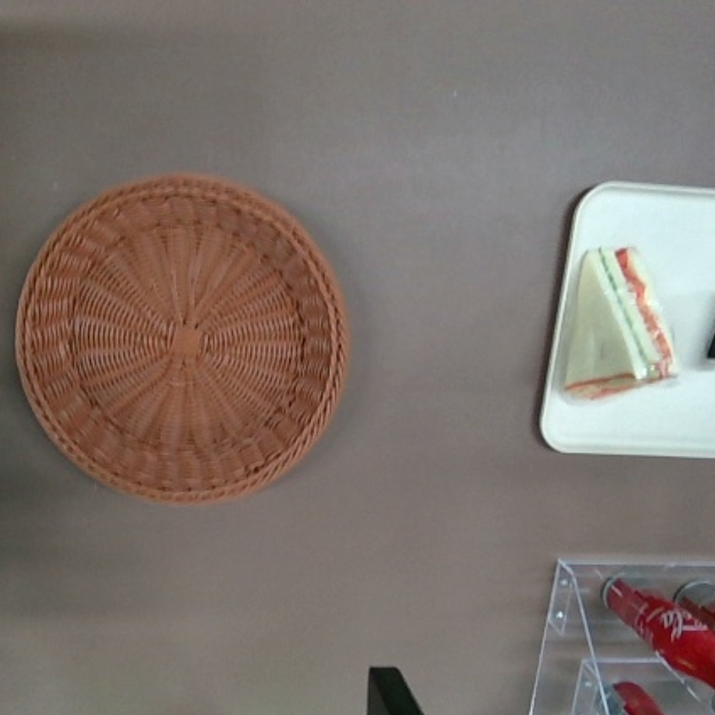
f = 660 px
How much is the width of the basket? 29.2cm
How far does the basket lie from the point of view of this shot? 61.5cm
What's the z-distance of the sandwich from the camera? 58.1cm
